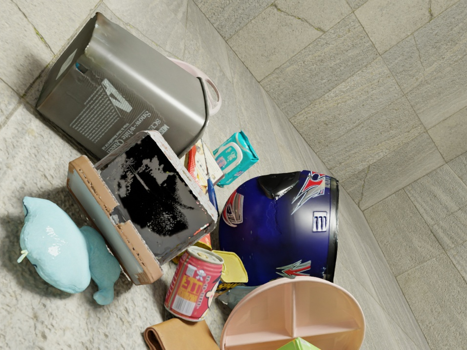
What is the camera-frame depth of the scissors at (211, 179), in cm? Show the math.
Edges: (202, 139), (218, 212)
Physical size across the view ≈ 15.1 cm
Apparent size = √((218 - 202)² + (212 - 139)²) = 75 px
Focal length ≈ 450 px
Distance = focal length × physical size / apparent size = 450 × 15.1 / 75 = 90.6 cm
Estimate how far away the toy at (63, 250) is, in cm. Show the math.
Edges: (23, 205), (121, 269)
Physical size across the view ≈ 14.0 cm
Apparent size = √((121 - 23)² + (269 - 205)²) = 117 px
Distance = focal length × physical size / apparent size = 450 × 14.0 / 117 = 53.8 cm
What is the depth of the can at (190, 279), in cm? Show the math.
Edges: (206, 249), (180, 318)
Physical size across the view ≈ 10.9 cm
Apparent size = √((206 - 180)² + (318 - 249)²) = 74 px
Distance = focal length × physical size / apparent size = 450 × 10.9 / 74 = 66.3 cm
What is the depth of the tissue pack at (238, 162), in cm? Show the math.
Edges: (216, 185), (256, 152)
Physical size across the view ≈ 13.1 cm
Apparent size = √((256 - 216)² + (185 - 152)²) = 52 px
Distance = focal length × physical size / apparent size = 450 × 13.1 / 52 = 113.4 cm
